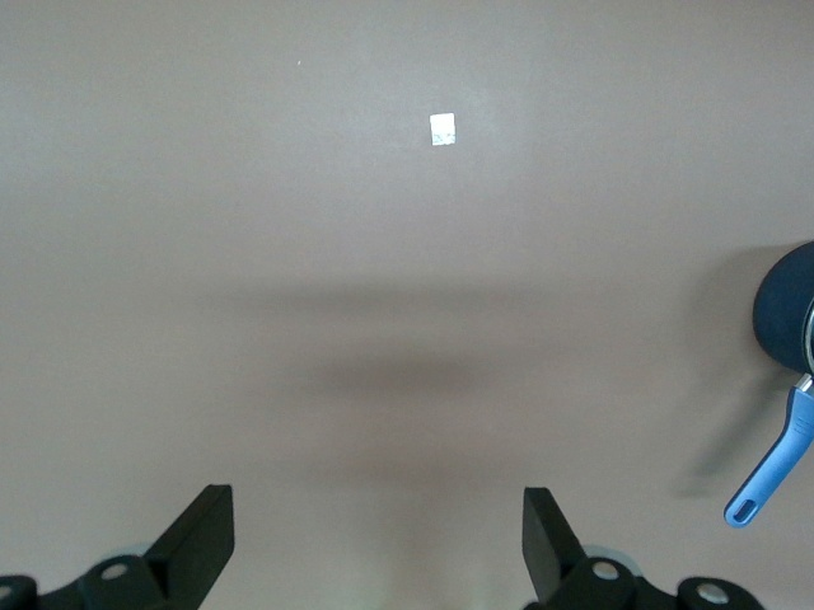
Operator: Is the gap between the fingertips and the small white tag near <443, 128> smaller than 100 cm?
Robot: yes
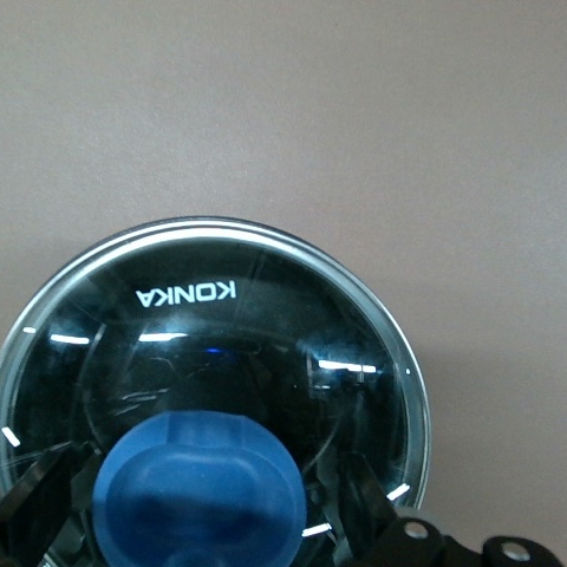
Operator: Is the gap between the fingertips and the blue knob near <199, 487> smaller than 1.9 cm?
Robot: no
